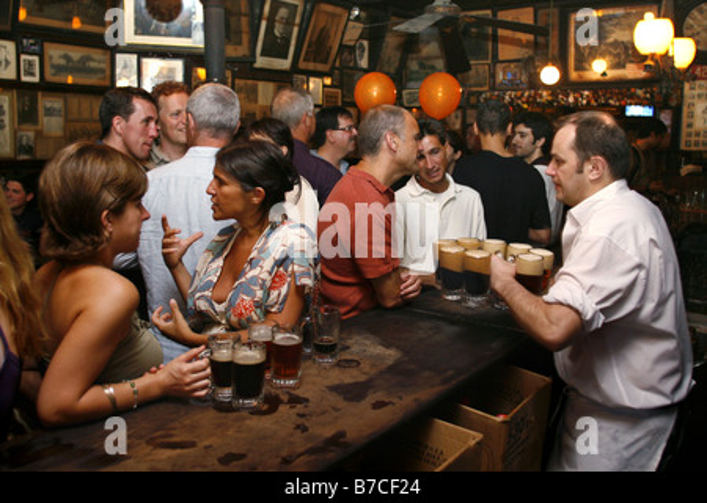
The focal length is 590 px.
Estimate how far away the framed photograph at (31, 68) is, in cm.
492.2
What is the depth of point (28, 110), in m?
4.910
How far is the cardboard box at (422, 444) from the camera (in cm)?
188.6
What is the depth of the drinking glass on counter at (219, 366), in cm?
164.7
